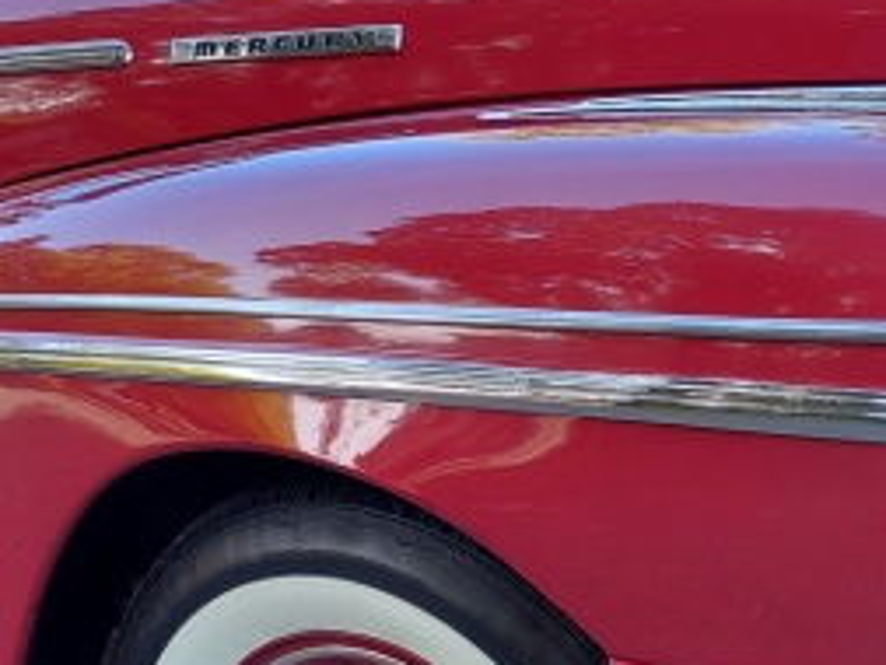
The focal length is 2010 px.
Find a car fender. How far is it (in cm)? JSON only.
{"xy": [569, 474], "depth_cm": 159.2}
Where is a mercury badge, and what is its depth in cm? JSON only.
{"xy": [285, 43], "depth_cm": 206.3}
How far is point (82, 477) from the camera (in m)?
1.93
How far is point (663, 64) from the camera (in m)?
1.89
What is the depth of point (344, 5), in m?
2.05
